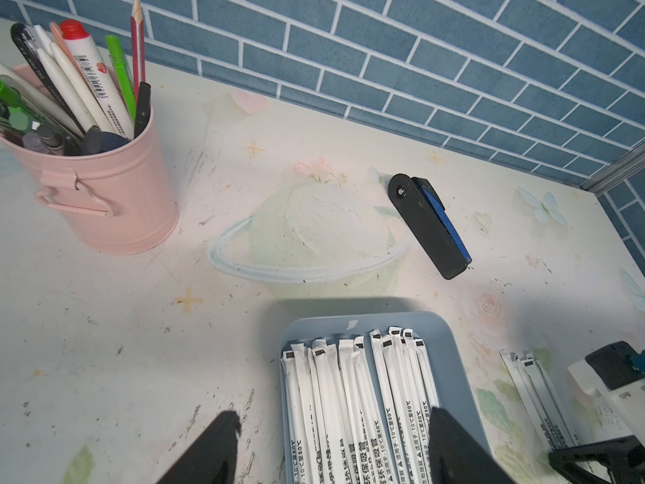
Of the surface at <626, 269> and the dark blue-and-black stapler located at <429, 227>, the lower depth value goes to the dark blue-and-black stapler located at <429, 227>.
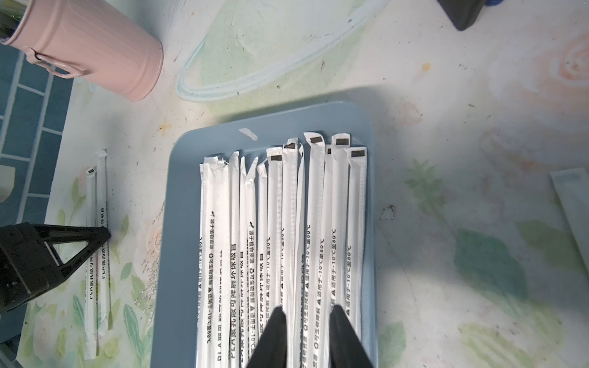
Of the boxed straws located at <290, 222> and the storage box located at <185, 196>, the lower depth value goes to the boxed straws.
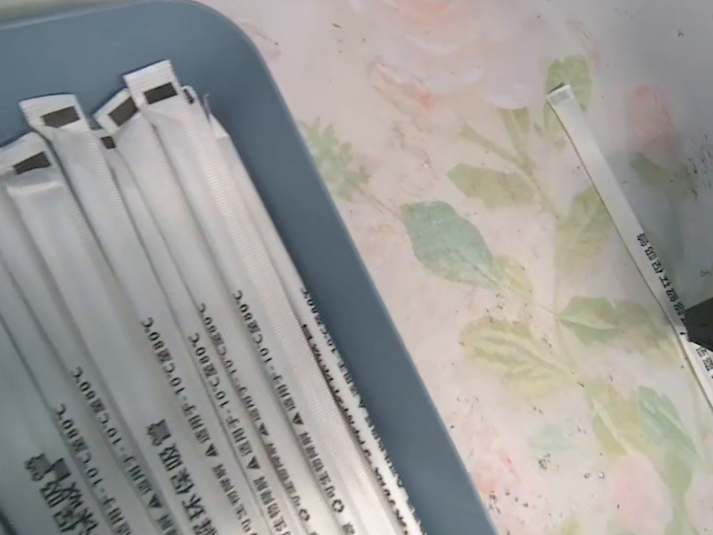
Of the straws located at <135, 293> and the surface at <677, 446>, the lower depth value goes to the straws located at <135, 293>.
